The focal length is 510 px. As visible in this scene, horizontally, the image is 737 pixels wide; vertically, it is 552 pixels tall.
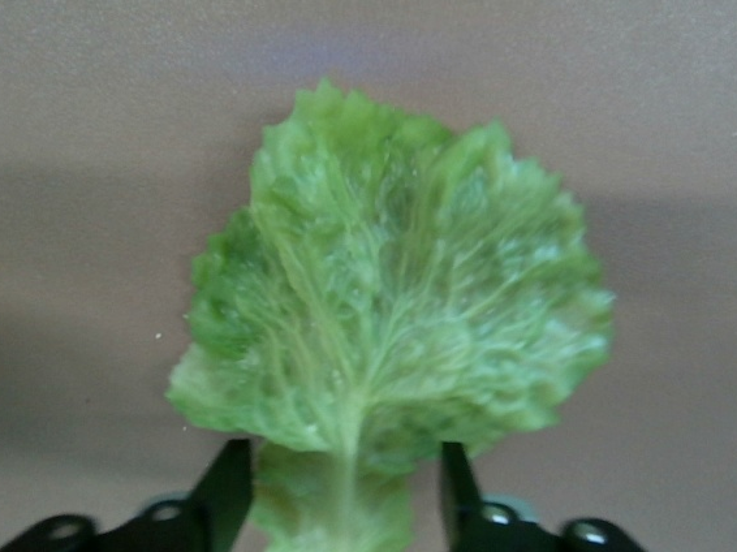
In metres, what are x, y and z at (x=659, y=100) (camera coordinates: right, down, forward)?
(0.079, -0.047, 0.134)

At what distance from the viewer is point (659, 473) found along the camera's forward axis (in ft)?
0.56

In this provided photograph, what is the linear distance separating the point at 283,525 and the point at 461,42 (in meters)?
0.14

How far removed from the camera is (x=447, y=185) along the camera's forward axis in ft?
0.40

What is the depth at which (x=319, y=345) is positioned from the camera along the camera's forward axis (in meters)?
0.12

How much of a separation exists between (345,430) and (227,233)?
0.197 ft

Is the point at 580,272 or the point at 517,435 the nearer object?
the point at 580,272

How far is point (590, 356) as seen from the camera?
13.2 cm

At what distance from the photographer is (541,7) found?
12.7cm

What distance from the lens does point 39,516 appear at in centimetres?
17.1

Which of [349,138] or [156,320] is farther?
[156,320]

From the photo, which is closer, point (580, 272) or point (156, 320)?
point (580, 272)

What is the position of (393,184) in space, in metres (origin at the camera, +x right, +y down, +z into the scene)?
(0.006, -0.022, 0.122)

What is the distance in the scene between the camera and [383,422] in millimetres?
129

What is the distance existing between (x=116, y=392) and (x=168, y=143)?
79 mm

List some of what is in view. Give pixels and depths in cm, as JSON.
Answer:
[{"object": "lettuce leaf", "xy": [393, 327], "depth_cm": 12.4}]

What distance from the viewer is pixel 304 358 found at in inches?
4.98

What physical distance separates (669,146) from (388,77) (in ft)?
0.26
